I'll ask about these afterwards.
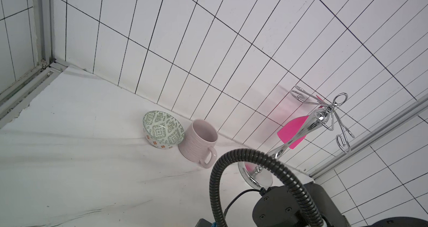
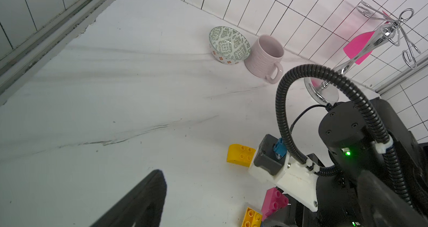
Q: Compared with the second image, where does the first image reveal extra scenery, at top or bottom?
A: top
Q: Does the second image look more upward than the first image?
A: no
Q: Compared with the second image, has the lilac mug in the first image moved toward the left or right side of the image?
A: left
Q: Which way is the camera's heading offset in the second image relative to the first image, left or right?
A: left
